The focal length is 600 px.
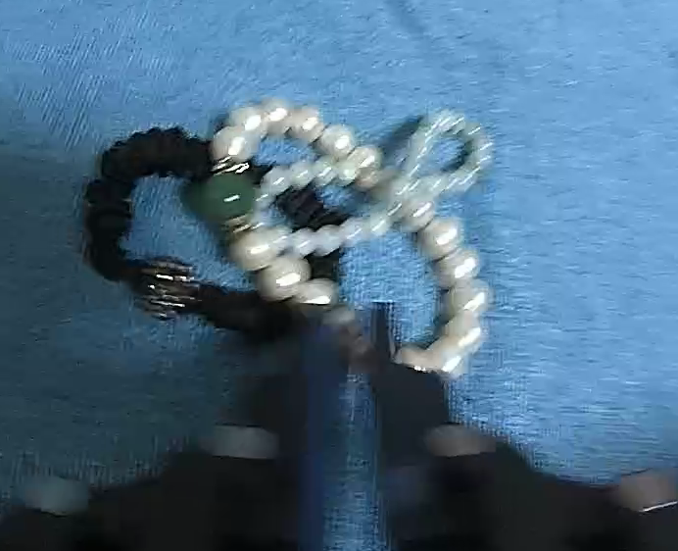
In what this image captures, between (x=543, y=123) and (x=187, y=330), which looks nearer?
(x=187, y=330)

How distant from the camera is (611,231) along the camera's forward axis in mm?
167

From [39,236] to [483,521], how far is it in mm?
110

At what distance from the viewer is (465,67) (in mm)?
174

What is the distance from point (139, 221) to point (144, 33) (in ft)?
0.18

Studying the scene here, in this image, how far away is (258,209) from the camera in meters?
0.14

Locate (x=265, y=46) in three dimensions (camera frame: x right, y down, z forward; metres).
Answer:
(-0.021, -0.063, 0.159)

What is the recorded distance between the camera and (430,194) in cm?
15.2

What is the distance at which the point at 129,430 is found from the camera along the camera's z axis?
0.396ft

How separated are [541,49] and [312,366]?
0.14 meters

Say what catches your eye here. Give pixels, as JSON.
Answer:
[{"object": "black cord bracelet", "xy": [140, 227]}, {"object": "pearl strand", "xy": [356, 218]}]

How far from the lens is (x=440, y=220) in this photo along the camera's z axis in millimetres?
149

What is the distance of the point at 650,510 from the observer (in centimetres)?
6.7

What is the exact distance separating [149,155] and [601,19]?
17.4 cm

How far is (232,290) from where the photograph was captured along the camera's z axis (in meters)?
0.13

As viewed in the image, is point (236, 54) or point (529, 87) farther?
point (529, 87)

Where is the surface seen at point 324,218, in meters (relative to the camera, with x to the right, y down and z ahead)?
(-0.003, -0.014, 0.143)

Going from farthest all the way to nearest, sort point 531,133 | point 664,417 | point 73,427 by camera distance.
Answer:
1. point 531,133
2. point 664,417
3. point 73,427
